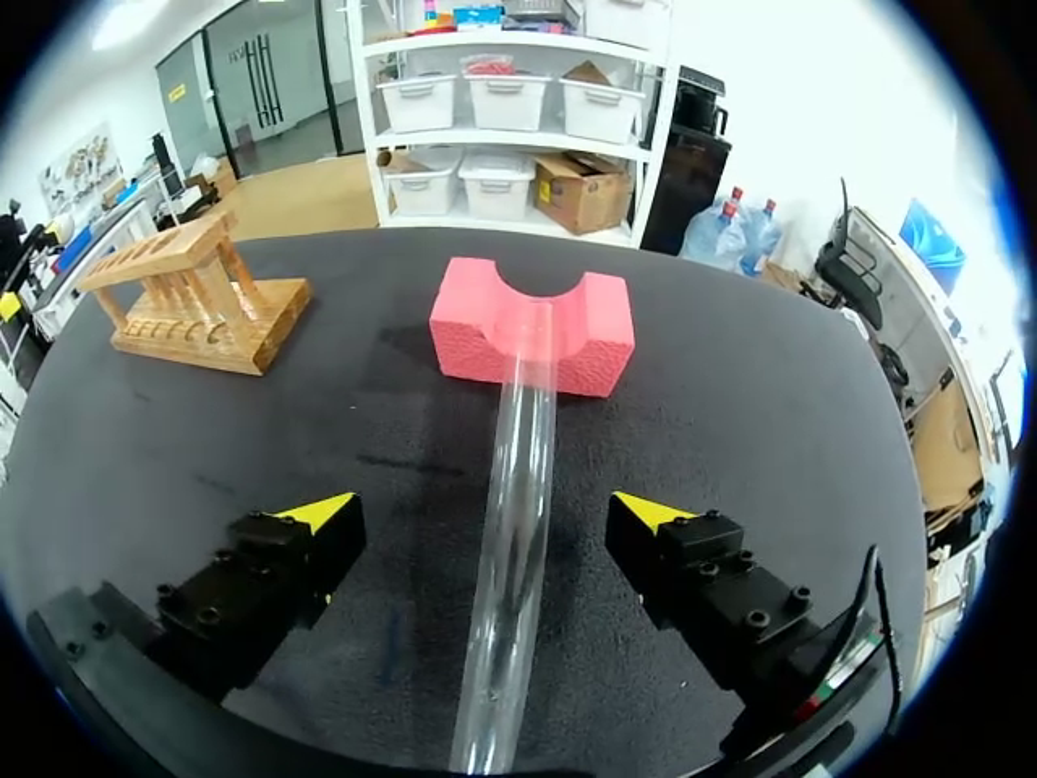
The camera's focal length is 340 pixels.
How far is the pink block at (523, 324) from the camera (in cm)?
13.4
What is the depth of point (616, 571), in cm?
11.0
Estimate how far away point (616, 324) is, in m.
0.130
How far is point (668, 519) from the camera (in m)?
0.080
